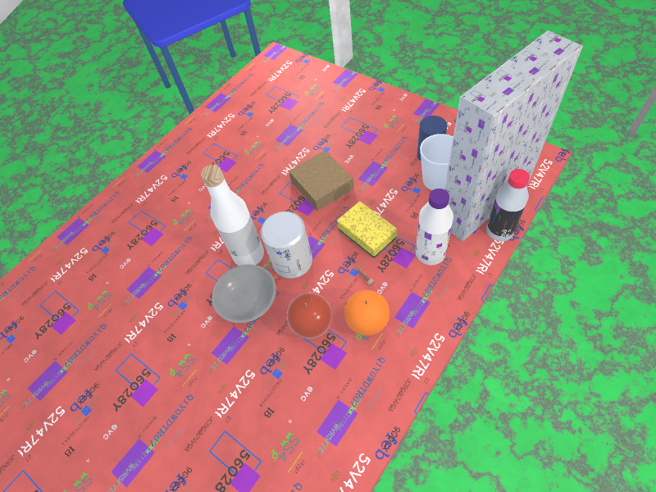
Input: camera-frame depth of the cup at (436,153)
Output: 916 millimetres
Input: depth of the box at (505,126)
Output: 653 millimetres
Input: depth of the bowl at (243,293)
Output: 838 millimetres
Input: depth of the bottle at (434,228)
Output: 742 millimetres
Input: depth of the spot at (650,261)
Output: 1619 millimetres
